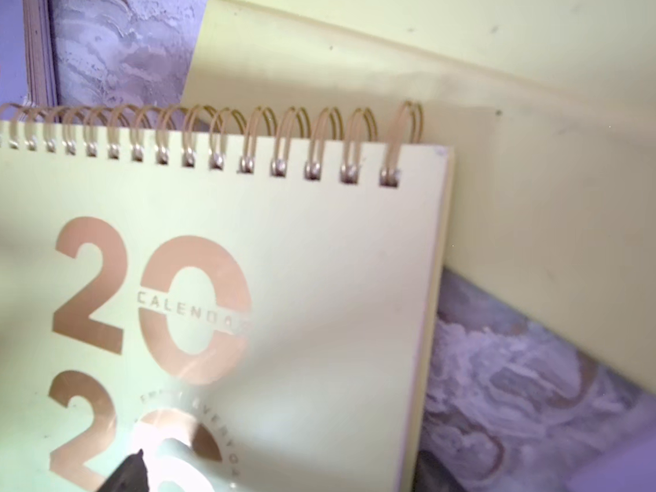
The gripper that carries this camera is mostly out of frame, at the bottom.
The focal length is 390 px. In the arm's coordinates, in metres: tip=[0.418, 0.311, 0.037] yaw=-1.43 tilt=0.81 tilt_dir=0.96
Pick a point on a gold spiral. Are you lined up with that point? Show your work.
Gold spiral: at (19, 128)
Where the gripper would land if it went straight down: (275, 476)
Gap right in the picture ≈ -0.080 m
Gap up in the picture ≈ 0.088 m
Picture right, in the arm's axes = (cos(yaw), sin(yaw)) = (cos(-1.43), sin(-1.43)) = (0.140, -0.990)
Picture up, in the arm's axes = (-sin(yaw), cos(yaw)) = (0.990, 0.140)
Move = gap right × picture right + gap up × picture up = -0.080 × (0.140, -0.990) + 0.088 × (0.990, 0.140) = (0.076, 0.092) m
New position = tip + move = (0.418, 0.311) + (0.076, 0.092) = (0.494, 0.403) m
Length of the move = √(0.076² + 0.092²) = 0.119 m
Lined up (within 0.02 m)? 0.119 ≥ 0.02, so no
